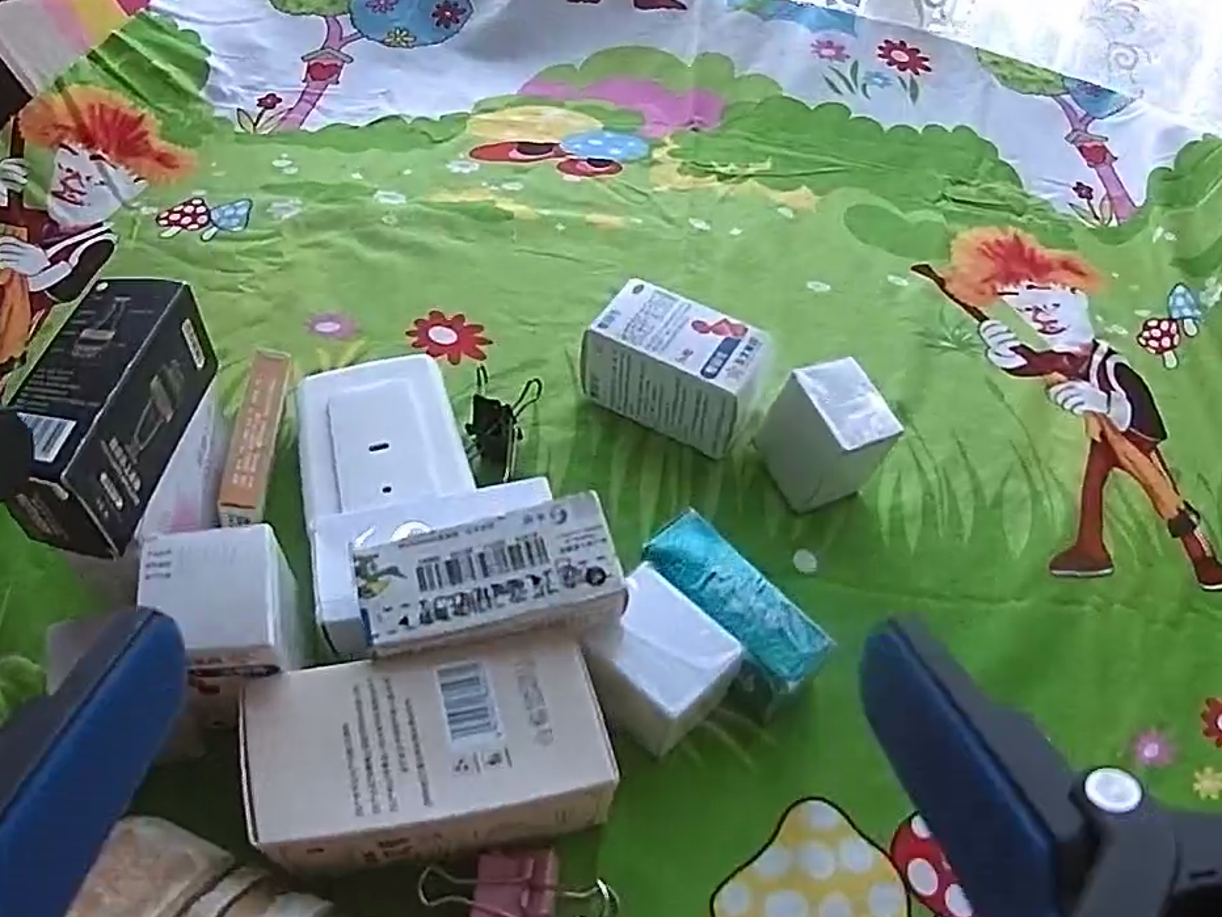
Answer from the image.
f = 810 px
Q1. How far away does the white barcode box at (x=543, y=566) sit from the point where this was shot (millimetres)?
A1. 220mm

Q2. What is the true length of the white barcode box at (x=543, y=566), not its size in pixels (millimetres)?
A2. 73mm

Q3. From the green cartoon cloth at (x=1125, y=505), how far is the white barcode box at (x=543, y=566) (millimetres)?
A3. 290mm

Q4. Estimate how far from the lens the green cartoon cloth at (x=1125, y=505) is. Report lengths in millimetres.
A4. 300mm

